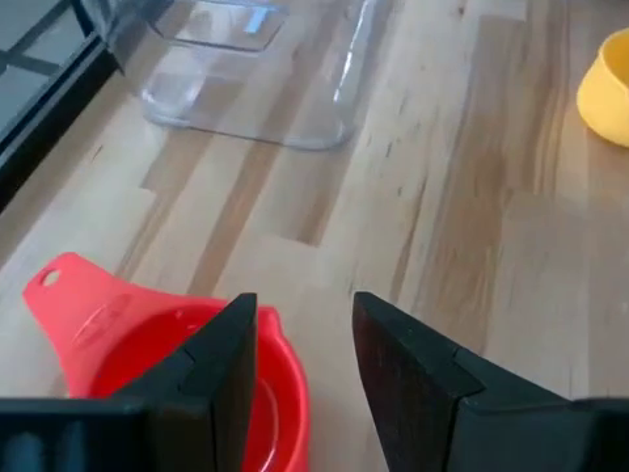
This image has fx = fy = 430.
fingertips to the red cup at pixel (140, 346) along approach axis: 41 mm
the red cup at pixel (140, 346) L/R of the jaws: Left
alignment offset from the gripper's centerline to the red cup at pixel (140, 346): Left 60 mm, down 38 mm
